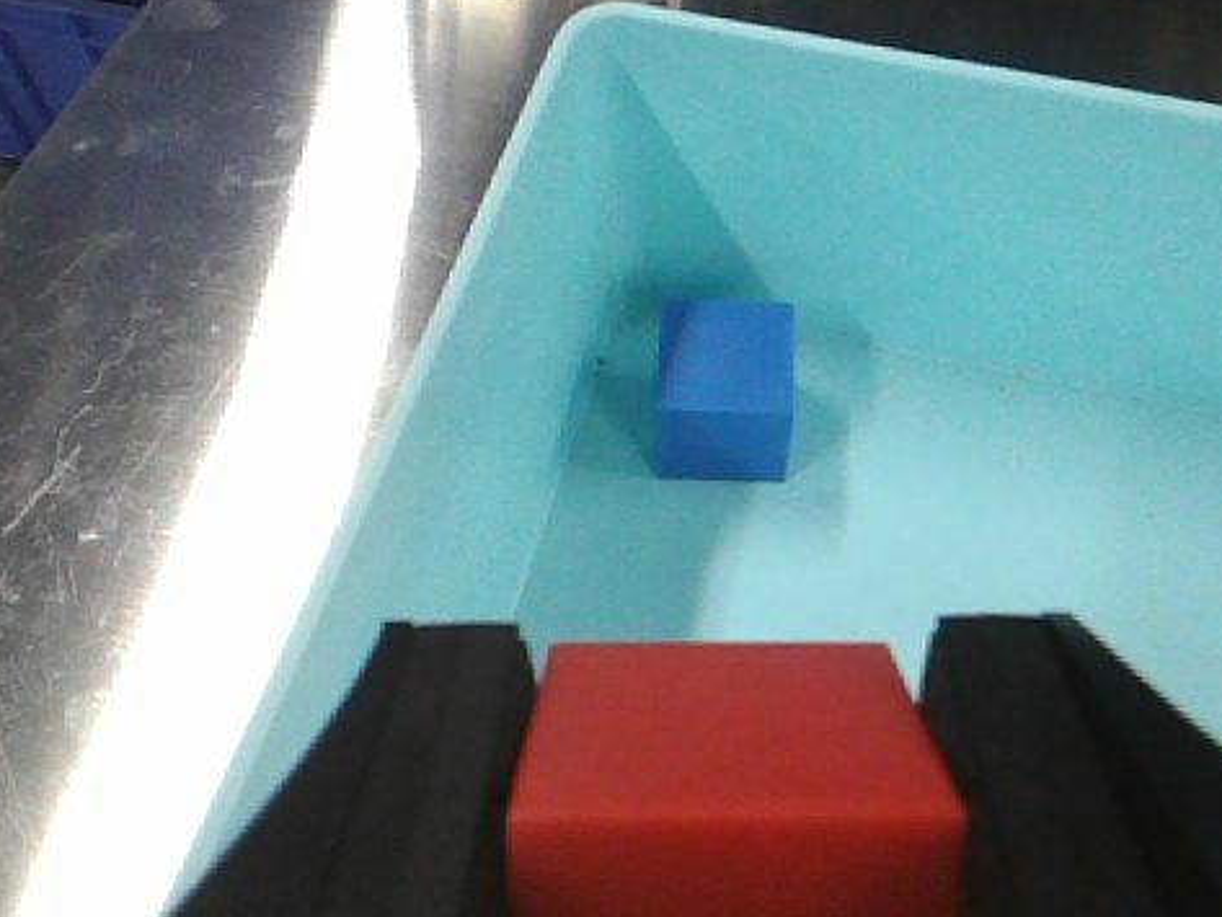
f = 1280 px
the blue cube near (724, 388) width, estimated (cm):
3.6
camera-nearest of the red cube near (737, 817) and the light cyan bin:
red cube
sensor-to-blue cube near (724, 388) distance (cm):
32.0
